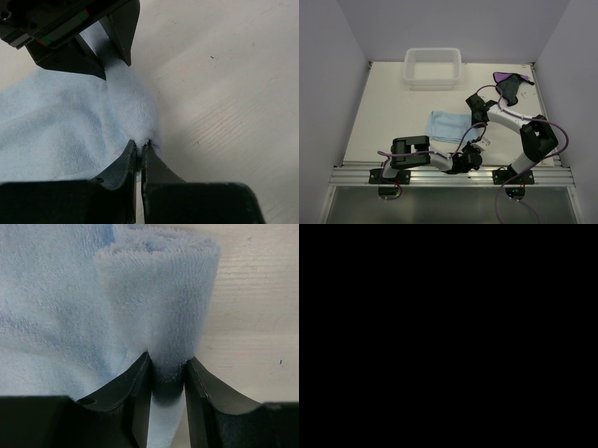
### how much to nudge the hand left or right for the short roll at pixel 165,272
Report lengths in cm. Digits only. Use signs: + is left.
0.1

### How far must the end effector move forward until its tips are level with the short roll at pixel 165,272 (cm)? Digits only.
2.1

